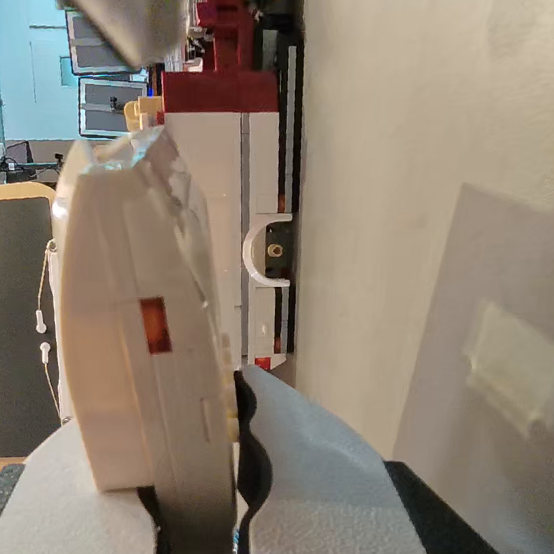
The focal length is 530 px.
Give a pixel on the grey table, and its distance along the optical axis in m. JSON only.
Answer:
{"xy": [527, 72], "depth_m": 0.118}

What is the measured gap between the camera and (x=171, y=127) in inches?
9.43

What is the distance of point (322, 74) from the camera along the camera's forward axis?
0.231 m

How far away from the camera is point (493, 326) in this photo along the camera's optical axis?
4.67 inches

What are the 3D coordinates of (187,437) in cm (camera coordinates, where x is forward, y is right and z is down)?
(7.8, -1.4, 2.5)

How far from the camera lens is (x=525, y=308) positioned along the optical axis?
0.363 feet

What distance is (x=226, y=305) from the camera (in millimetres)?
252

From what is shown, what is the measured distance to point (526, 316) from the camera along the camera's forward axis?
0.110 m

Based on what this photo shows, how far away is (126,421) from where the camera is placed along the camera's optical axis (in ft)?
0.247

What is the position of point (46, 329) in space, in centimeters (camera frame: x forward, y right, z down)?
(56.0, -25.7, 5.9)

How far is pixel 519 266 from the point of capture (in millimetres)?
114
